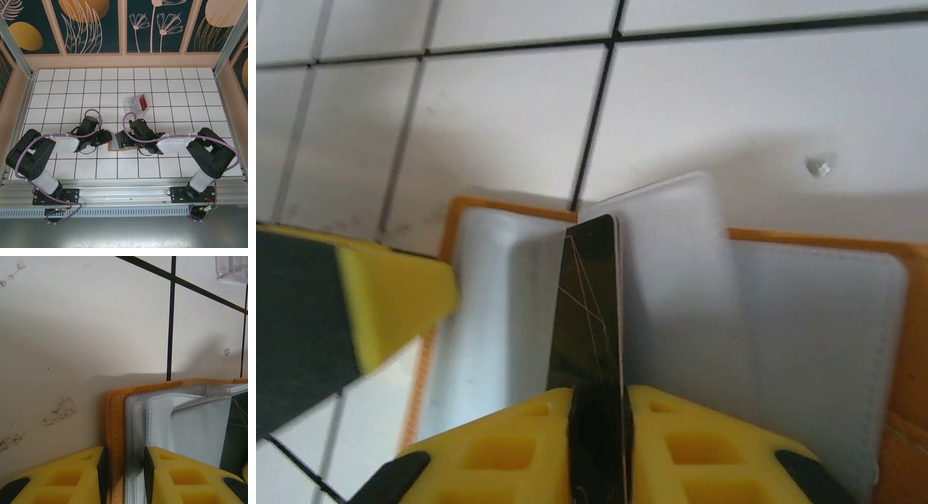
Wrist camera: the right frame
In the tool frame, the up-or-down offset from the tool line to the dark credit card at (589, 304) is 13 millimetres up.
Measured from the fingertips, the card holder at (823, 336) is 56 millimetres away.
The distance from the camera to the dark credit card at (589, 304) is 107 millimetres.
